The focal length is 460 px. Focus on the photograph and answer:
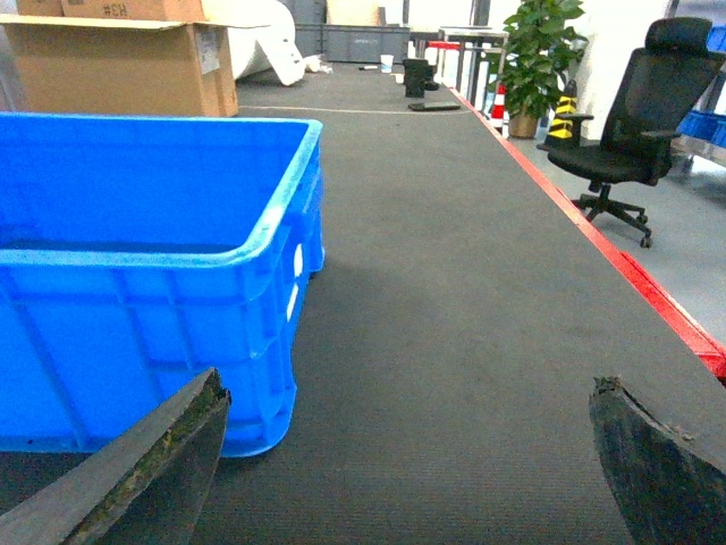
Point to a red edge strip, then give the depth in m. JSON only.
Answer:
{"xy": [635, 285], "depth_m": 0.564}

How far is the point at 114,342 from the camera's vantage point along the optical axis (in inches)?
10.53

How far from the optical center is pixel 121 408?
11.73 inches

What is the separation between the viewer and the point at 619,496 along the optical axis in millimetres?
93

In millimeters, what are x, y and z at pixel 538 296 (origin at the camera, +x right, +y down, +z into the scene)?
(192, 18, 526)

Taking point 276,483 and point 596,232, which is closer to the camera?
point 276,483

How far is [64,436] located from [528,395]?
0.355 metres

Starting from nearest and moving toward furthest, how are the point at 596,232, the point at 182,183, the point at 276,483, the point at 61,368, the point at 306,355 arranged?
the point at 61,368, the point at 276,483, the point at 306,355, the point at 182,183, the point at 596,232

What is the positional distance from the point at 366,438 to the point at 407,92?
5.256 ft

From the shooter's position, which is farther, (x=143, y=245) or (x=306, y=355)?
(x=143, y=245)

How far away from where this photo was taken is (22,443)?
0.311m

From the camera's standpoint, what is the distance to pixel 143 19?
102.1 cm

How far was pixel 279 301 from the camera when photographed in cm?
31.9

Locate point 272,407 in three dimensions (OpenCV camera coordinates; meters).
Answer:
(-0.071, 0.090, 0.323)

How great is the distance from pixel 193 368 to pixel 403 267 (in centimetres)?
34.2

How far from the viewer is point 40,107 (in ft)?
3.630

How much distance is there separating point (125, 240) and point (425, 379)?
1.393 feet

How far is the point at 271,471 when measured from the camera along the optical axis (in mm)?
320
